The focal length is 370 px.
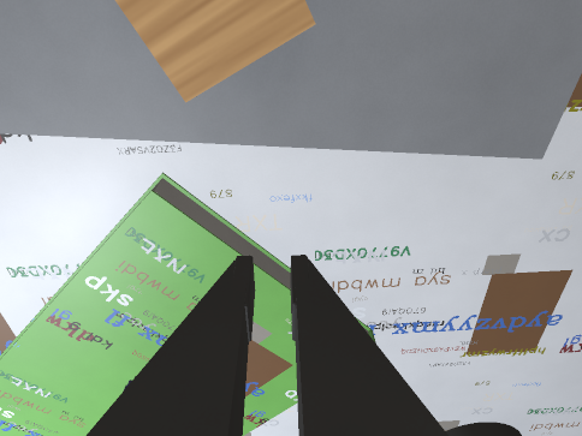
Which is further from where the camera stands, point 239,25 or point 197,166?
point 197,166

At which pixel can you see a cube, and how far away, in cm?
[212,27], 10.4 cm

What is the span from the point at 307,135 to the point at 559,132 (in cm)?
12.1

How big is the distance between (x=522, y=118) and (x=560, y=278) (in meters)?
0.12

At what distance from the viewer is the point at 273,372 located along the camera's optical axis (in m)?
0.23

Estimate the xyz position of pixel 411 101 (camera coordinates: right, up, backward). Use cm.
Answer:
(5.4, 5.2, -16.3)

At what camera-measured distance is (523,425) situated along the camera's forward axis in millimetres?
315

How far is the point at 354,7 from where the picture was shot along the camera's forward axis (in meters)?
0.14

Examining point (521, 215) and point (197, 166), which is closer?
point (197, 166)

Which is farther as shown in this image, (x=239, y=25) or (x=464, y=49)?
(x=464, y=49)

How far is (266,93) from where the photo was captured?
159mm

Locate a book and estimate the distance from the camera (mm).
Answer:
(136, 321), 205 mm

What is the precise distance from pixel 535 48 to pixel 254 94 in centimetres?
12.0

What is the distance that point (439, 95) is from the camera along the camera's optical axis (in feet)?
0.53

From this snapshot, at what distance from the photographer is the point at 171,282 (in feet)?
0.63

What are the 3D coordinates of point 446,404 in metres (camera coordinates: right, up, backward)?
(0.124, -0.149, -0.294)

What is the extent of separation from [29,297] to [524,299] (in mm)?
306

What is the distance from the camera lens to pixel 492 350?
0.26 metres

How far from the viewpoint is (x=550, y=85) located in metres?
0.16
